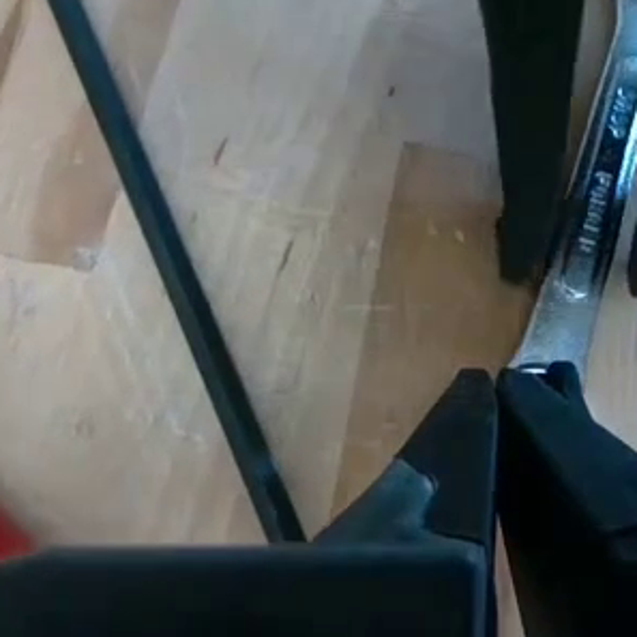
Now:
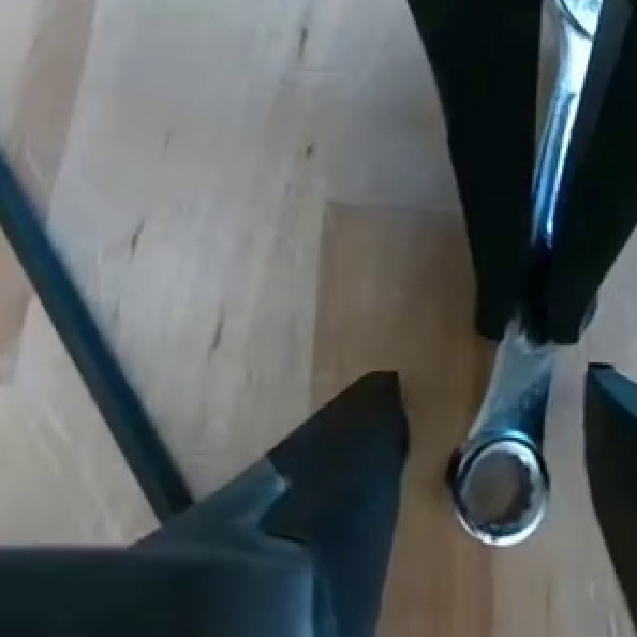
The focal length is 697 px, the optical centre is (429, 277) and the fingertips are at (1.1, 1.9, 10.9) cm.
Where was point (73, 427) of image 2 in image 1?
[145, 320]
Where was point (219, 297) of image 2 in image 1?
[291, 219]
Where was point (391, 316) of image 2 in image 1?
[453, 257]
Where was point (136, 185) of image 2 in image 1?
[224, 102]
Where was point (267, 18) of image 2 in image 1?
out of view
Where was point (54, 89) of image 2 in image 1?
out of view
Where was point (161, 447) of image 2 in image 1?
[226, 351]
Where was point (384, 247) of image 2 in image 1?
[452, 192]
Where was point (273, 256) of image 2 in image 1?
[346, 187]
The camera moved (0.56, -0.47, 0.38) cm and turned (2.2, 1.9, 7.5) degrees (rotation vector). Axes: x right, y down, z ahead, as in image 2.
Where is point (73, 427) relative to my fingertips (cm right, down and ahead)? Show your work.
Match in image 1: (145, 320)
Lens distortion: small
Without the rotation = (145, 320) rotated by (-2.2, -1.9, -7.5) degrees = (126, 387)
Shift in x = 126 - 73 = 53 px
Pixels from centre = 126 - 429 = -303 px
Depth = (focal length * move right - pixels from centre * move ahead) / shift = (697 * 0.56 - (-303) * 0.38) / 53 = (390.32 - (-115.14)) / 53 = 505.46 / 53 = 9.5 cm
Right of the camera = (x - centre x) * depth / focal length = (73 - 429) * 9.5 / 697 = -4.9 cm
Down from the camera = (y - centre y) * depth / focal length = (427 - 277) * 9.5 / 697 = 2.0 cm
From the fingertips = (right, down, depth) - fingertips = (-4.9, 2.0, 9.5) - (1.1, 1.9, 10.9) = (-6.0, 0.1, -1.4) cm
Would closing now pinch that exact spot? no
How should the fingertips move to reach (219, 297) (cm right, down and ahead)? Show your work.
Match in image 1: (291, 219)
Lens distortion: small
Without the rotation = (291, 219) rotated by (-2.2, -1.9, -7.5) degrees = (262, 266)
Shift in x = 262 - 219 = 43 px
Pixels from centre = 262 - 429 = -167 px
Depth = (focal length * move right - pixels from centre * move ahead) / shift = (697 * 0.56 - (-167) * 0.38) / 43 = (390.32 - (-63.46)) / 43 = 453.78 / 43 = 10.6 cm
Right of the camera = (x - centre x) * depth / focal length = (219 - 429) * 10.6 / 697 = -3.2 cm
Down from the camera = (y - centre y) * depth / focal length = (297 - 277) * 10.6 / 697 = 0.3 cm
From the fingertips = (right, down, depth) - fingertips = (-3.2, 0.3, 10.6) - (1.1, 1.9, 10.9) = (-4.3, -1.6, -0.3) cm
Would closing now pinch that exact spot? maybe
